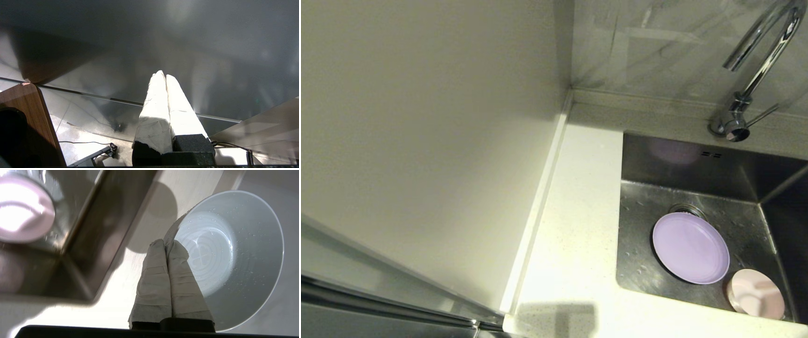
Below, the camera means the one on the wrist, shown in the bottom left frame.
Looking through the camera, the spot at (16,254) is about 32.2 centimetres away.
Looking through the camera, the spot at (25,246) is about 33.2 centimetres away.
Looking through the camera, the spot at (19,247) is about 32.5 centimetres away.
Looking through the camera, the spot at (12,250) is about 31.7 centimetres away.
Looking through the camera, the spot at (16,261) is about 32.5 centimetres away.
